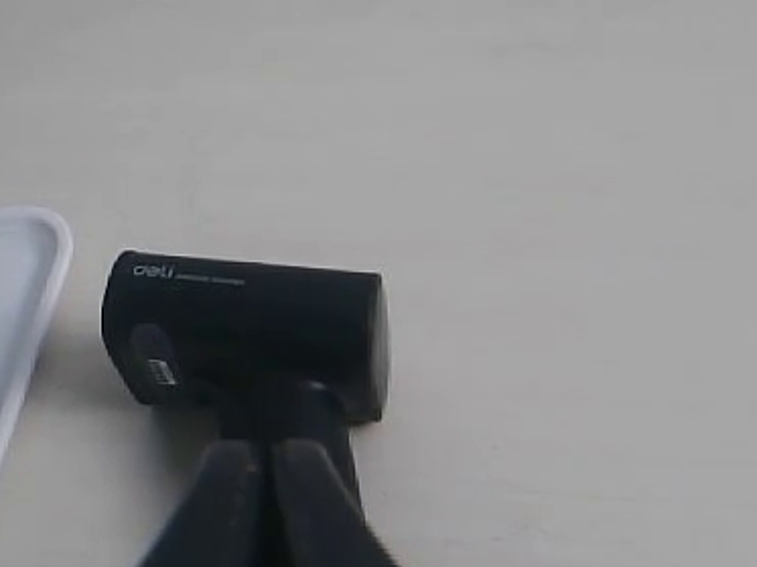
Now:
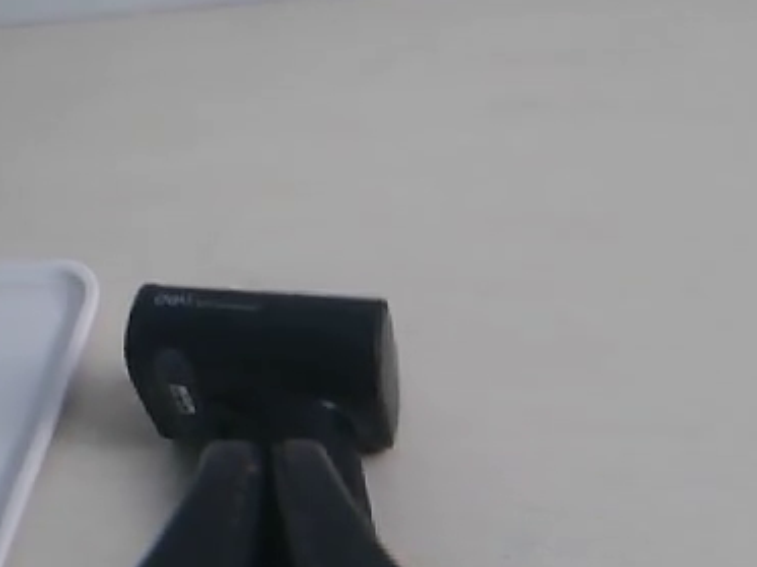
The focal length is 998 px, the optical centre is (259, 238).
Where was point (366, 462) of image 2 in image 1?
[352, 435]
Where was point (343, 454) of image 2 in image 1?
[334, 437]
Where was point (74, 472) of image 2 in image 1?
[47, 436]
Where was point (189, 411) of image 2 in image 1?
[169, 383]
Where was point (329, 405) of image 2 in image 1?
[318, 386]
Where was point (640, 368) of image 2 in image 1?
[636, 339]
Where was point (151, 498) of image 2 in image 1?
[129, 465]
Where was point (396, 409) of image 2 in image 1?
[386, 384]
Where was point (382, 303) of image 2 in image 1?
[376, 277]
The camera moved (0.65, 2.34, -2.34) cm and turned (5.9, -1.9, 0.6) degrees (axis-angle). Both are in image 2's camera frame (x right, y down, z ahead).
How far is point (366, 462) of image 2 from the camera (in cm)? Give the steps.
Same point in image 1: (352, 435)
Lens distortion: small
With the camera's turn undone = (352, 435) rotated by (-5.9, 1.9, -0.6) degrees = (391, 544)
Disparity in y = 544 - 462 = 82 px
Pixels from centre = 544 - 238 = 306 px
Depth = (focal length * move down - pixels from centre * move ahead) / disparity = (998 * 2.34 - 306 * (-2.34)) / 82 = (2335.32 - (-716.04)) / 82 = 3051.36 / 82 = 37.2 cm
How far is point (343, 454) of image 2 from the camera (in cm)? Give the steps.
Same point in image 1: (334, 437)
Lens distortion: small
With the camera's turn undone = (334, 437) rotated by (-5.9, 1.9, -0.6) degrees = (373, 546)
Disparity in y = 546 - 454 = 92 px
Pixels from centre = 546 - 238 = 308 px
Depth = (focal length * move down - pixels from centre * move ahead) / disparity = (998 * 2.34 - 308 * (-2.34)) / 92 = (2335.32 - (-720.72)) / 92 = 3056.04 / 92 = 33.2 cm
